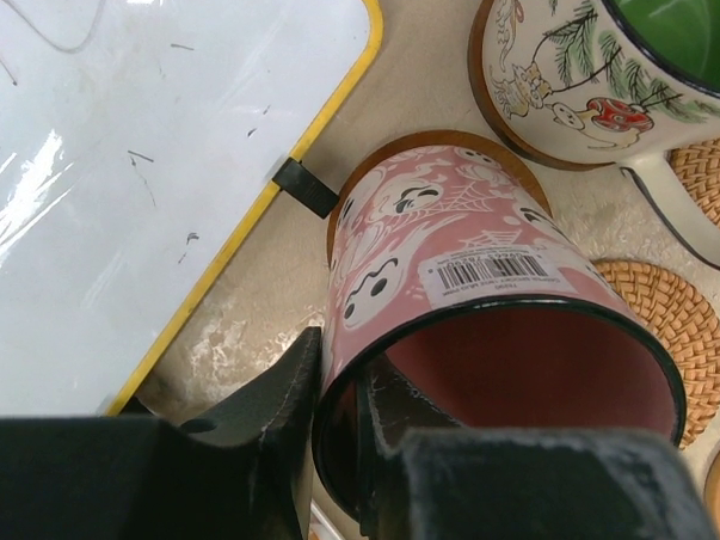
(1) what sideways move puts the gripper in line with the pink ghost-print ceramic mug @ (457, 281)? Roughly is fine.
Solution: Right 27 mm.
